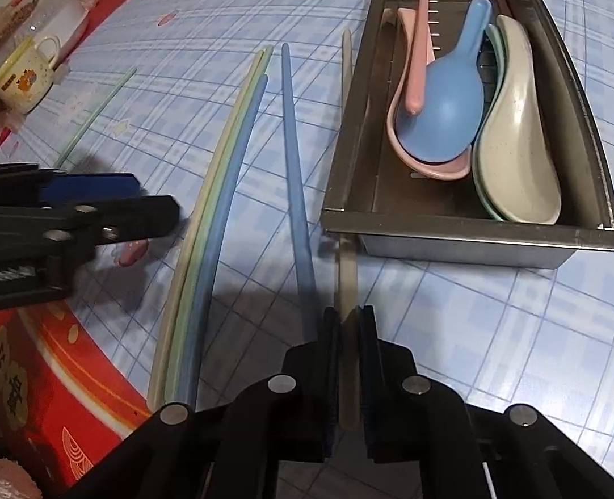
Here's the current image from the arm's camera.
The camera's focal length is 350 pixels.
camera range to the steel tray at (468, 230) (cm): 9.2
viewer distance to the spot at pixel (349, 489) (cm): 10.8
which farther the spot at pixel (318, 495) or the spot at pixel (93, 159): spot at pixel (93, 159)
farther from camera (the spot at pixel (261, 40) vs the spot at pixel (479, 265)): spot at pixel (261, 40)
